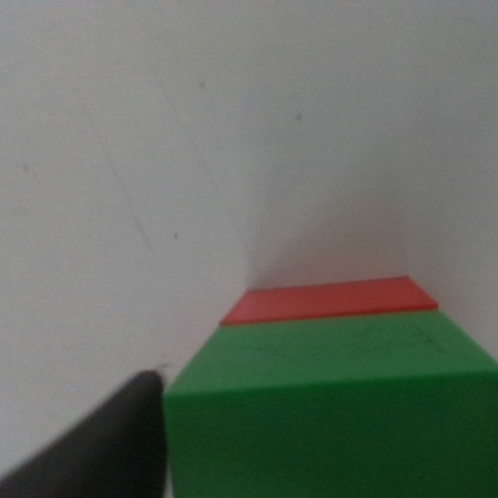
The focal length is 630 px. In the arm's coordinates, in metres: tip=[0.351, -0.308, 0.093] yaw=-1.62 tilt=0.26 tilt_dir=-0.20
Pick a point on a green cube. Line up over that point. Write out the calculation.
Green cube: pixel (338, 407)
Spot straight below the gripper: (337, 412)
Error right in the picture ≈ 0.000 m
Error up in the picture ≈ 0.008 m
Picture right, in the arm's axes = (cos(yaw), sin(yaw)) = (cos(-1.62), sin(-1.62)) = (-0.049, -0.999)
Picture up, in the arm's axes = (-sin(yaw), cos(yaw)) = (0.999, -0.049)
Move = error right · picture right + error up · picture up = 0.000 · (-0.049, -0.999) + 0.008 · (0.999, -0.049) = (0.008, 0.000) m
New position = tip + move = (0.351, -0.308) + (0.008, 0.000) = (0.359, -0.308) m
Length of the move = √(0.008² + 0.000²) = 0.008 m
Already lined up (within 0.02 m)? 0.008 < 0.02, so yes
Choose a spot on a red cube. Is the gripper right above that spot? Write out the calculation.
Red cube: pixel (328, 299)
Spot straight below the gripper: (337, 412)
Error right in the picture ≈ 0.001 m
Error up in the picture ≈ 0.012 m
Picture right, in the arm's axes = (cos(yaw), sin(yaw)) = (cos(-1.62), sin(-1.62)) = (-0.049, -0.999)
Picture up, in the arm's axes = (-sin(yaw), cos(yaw)) = (0.999, -0.049)
Move = error right · picture right + error up · picture up = 0.001 · (-0.049, -0.999) + 0.012 · (0.999, -0.049) = (0.012, -0.002) m
New position = tip + move = (0.351, -0.308) + (0.012, -0.002) = (0.363, -0.310) m
Length of the move = √(0.012² + (-0.002)²) = 0.012 m
Lined up (within 0.02 m)? 0.012 < 0.02, so yes
